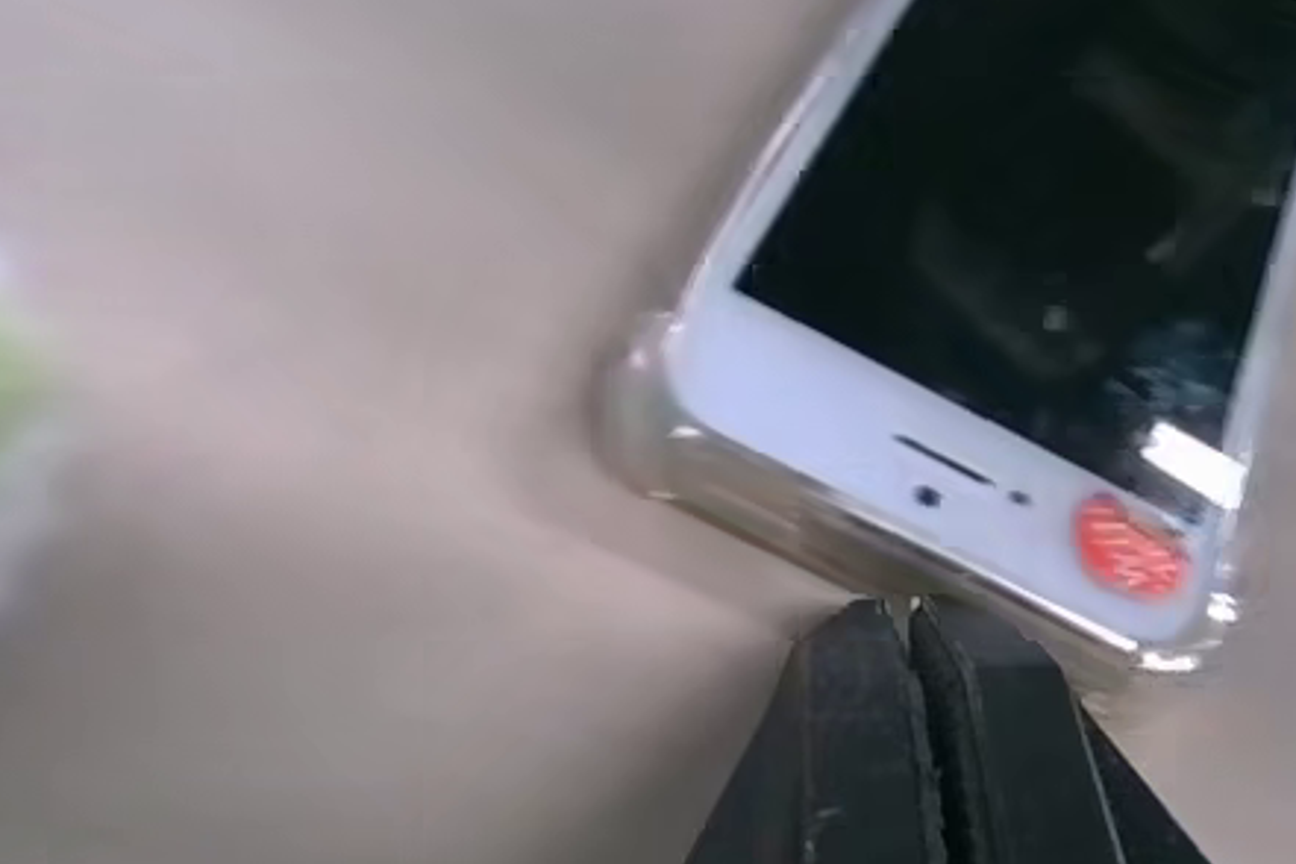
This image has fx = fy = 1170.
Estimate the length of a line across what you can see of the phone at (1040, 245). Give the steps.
True size ≈ 6.1 cm
Endpoints: (751, 183), (1282, 298)
Apparent size = √((1282 − 751)² + (298 − 183)²) = 543 px
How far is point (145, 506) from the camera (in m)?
0.093
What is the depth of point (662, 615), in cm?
10.2
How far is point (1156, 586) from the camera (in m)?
0.110
